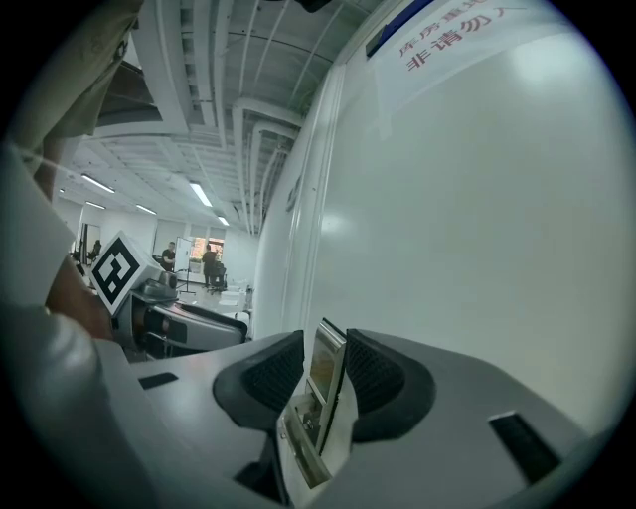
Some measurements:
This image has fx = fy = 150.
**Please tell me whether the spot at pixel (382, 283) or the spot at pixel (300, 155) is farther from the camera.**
Of the spot at pixel (382, 283) and the spot at pixel (300, 155), the one farther from the camera is the spot at pixel (300, 155).

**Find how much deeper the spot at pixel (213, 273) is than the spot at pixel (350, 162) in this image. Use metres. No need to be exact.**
The range offset of the spot at pixel (213, 273) beyond the spot at pixel (350, 162) is 3.09 metres.

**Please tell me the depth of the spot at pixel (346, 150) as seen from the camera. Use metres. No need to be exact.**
The spot at pixel (346, 150) has a depth from the camera of 0.23 metres.

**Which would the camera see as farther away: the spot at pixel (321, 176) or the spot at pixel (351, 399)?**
Of the spot at pixel (321, 176) and the spot at pixel (351, 399), the more distant from the viewpoint is the spot at pixel (321, 176).

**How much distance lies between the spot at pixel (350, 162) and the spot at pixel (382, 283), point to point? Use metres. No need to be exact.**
As the crow flies, the spot at pixel (350, 162) to the spot at pixel (382, 283) is 0.20 metres.

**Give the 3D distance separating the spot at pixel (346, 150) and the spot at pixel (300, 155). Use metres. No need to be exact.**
As the crow flies, the spot at pixel (346, 150) to the spot at pixel (300, 155) is 0.50 metres.

